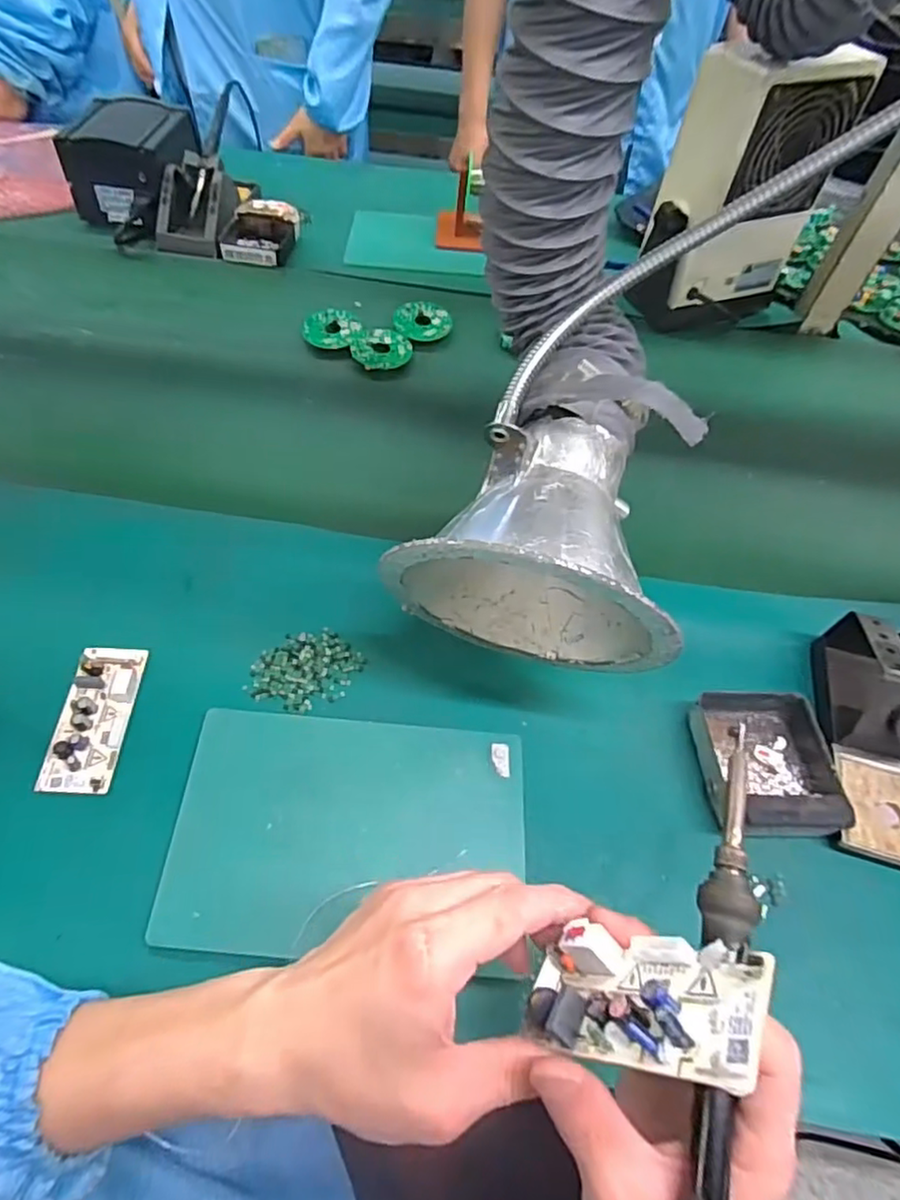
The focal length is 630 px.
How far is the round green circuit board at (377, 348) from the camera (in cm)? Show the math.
Edges: (348, 350), (413, 350)
Physical size ≈ 7.0 cm
Size in pixels = 413 − 348 = 65 px
Depth = focal length × physical size ÷ size in pixels = 630 × 7.0 ÷ 65 = 67.8 cm
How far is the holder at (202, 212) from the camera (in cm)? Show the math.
Edges: (194, 153), (194, 257)
Physical size ≈ 12.8 cm
Size in pixels = 257 − 153 = 104 px
Depth = focal length × physical size ÷ size in pixels = 630 × 12.8 ÷ 104 = 77.5 cm
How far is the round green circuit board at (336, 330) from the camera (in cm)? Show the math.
Edges: (302, 328), (363, 328)
Physical size ≈ 6.8 cm
Size in pixels = 363 − 302 = 61 px
Depth = focal length × physical size ÷ size in pixels = 630 × 6.8 ÷ 61 = 70.2 cm
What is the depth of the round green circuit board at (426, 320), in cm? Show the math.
Edges: (392, 323), (452, 323)
Physical size ≈ 6.9 cm
Size in pixels = 452 − 392 = 60 px
Depth = focal length × physical size ÷ size in pixels = 630 × 6.9 ÷ 60 = 72.5 cm
